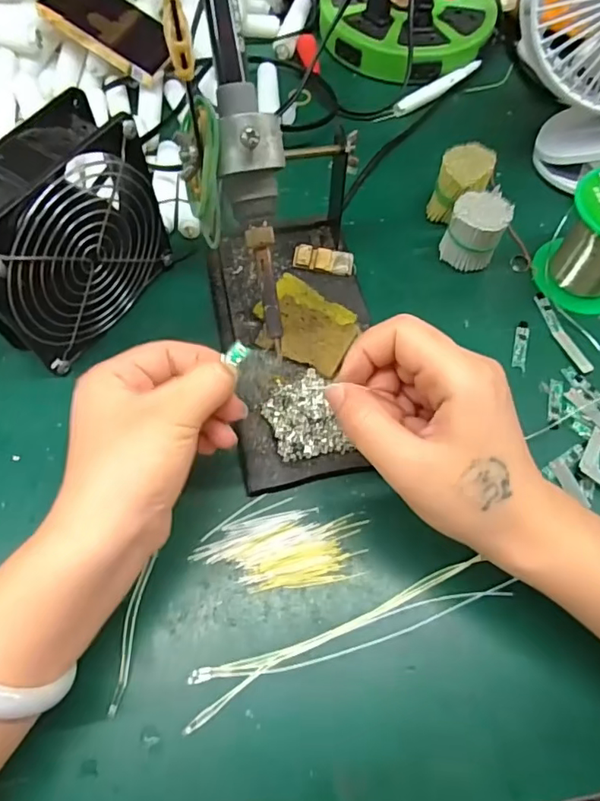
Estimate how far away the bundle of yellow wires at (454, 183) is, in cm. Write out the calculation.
Opposite edges: (472, 142), (445, 223)
Physical size parallel to the image plane: about 6.3 cm
Apparent size = sqrt((472 - 445)^2 + (223 - 142)^2) = 85 px
Focal length: about 520 px
Distance from the camera = focal length * physical size / apparent size = 520 * 6.3 / 85 = 38.5 cm
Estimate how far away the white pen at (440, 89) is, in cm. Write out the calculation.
Opposite edges: (392, 113), (481, 64)
Physical size parallel to the image plane: about 9.0 cm
Apparent size = sqrt((481 - 392)^2 + (113 - 64)^2) = 102 px
Distance from the camera = focal length * physical size / apparent size = 520 * 9.0 / 102 = 45.9 cm
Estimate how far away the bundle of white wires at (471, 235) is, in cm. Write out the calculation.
Opposite edges: (495, 188), (453, 269)
Physical size parallel to the image plane: about 6.3 cm
Apparent size = sqrt((495 - 453)^2 + (269 - 188)^2) = 91 px
Distance from the camera = focal length * physical size / apparent size = 520 * 6.3 / 91 = 36.0 cm
